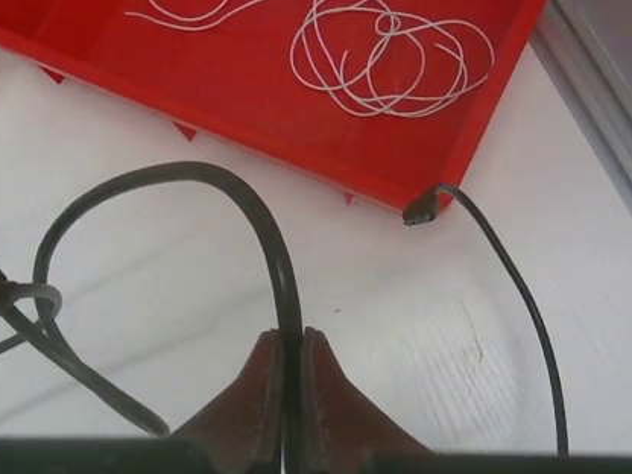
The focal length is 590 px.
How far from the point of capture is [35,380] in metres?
0.467

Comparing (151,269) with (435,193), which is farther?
(151,269)

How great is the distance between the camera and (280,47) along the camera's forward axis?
509 mm

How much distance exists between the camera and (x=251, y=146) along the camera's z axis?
407 mm

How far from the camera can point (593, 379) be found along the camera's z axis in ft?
1.331

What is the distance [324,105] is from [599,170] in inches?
8.43

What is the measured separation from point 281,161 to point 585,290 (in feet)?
0.762

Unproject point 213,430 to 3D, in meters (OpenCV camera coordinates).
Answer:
(-0.014, 0.027, 0.081)

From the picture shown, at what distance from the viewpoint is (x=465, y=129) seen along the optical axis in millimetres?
387

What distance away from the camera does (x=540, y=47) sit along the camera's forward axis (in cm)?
49.7

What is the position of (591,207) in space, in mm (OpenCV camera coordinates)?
(200, -21, 438)

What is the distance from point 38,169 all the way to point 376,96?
30.1cm

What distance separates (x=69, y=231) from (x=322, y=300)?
8.96 inches

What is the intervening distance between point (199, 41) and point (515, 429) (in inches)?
15.91

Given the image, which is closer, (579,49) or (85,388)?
(85,388)

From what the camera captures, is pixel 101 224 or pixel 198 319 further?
pixel 101 224

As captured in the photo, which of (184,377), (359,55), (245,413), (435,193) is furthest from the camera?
(359,55)

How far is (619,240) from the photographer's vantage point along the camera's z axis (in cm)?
42.9

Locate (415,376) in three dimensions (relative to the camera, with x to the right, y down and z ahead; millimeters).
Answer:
(71, 100, 423)

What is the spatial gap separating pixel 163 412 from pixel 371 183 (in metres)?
0.235

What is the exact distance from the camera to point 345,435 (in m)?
0.079

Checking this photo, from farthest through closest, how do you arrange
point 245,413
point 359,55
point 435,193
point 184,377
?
point 359,55
point 184,377
point 435,193
point 245,413

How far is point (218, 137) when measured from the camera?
41.9 cm
